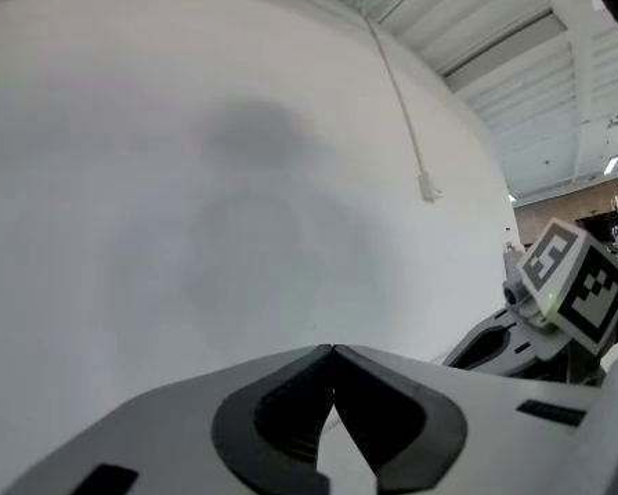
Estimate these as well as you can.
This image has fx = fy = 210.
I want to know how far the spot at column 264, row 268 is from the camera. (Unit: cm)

37.4

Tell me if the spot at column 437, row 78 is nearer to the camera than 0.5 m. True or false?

false

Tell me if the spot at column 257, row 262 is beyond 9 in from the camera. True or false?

true

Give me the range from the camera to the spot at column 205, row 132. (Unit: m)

0.357

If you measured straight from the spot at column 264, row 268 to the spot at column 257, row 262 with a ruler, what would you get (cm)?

1.8

